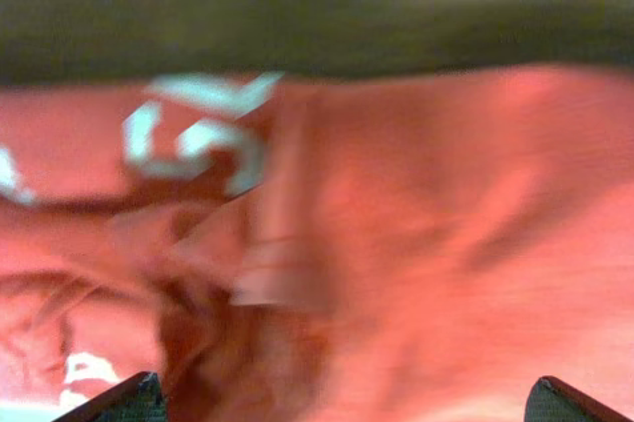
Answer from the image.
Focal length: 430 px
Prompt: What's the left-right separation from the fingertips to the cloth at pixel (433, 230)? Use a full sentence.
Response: Taken left-right from the claw, the cloth is located 3.1 cm right.

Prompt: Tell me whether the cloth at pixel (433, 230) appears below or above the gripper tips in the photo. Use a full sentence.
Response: The cloth at pixel (433, 230) appears above the gripper tips in the photo.

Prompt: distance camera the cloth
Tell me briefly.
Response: The cloth appears at a camera distance of 15.5 cm.

